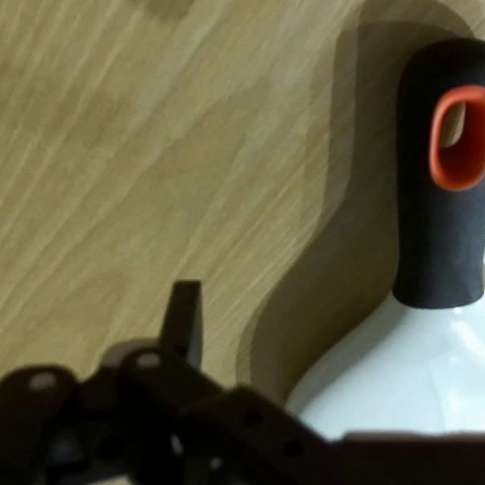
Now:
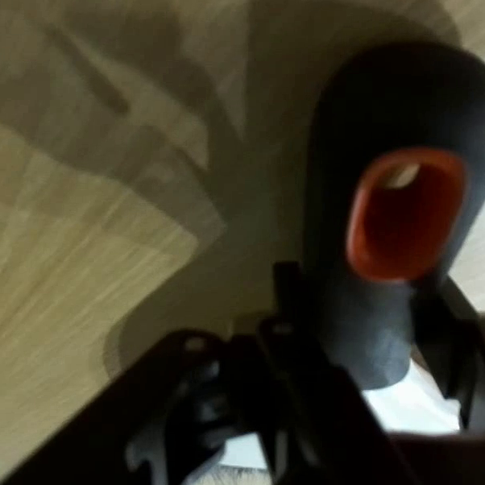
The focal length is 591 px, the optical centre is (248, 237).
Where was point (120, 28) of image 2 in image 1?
[318, 49]
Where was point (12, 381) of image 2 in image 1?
hidden
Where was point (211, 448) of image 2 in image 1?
on the gripper
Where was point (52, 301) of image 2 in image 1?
[217, 291]
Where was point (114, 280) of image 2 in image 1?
[270, 262]
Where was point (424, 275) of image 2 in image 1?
moved
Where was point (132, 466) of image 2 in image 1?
on the gripper
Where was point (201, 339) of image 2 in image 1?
on the gripper
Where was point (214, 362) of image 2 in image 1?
on the gripper
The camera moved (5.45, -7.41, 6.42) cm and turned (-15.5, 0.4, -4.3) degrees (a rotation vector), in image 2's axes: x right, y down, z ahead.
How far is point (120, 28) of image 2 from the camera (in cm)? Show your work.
Match in image 1: (318, 49)
Lens distortion: small
Without the rotation = (318, 49) rotated by (15.5, -0.4, 4.3) degrees = (345, -142)
Disparity in x = 345 - 120 = 225 px
Pixels from centre = 345 - 248 = 97 px
Depth = (focal length * move right - pixels from centre * move ahead) / disparity = (591 * 5.45 - 97 * 6.42) / 225 = (3220.95 - 622.74) / 225 = 2598.21 / 225 = 11.5 cm
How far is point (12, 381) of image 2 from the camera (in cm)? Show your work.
Match in image 1: hidden, so can't triangulate
Depth by eye ~ 28.2 cm
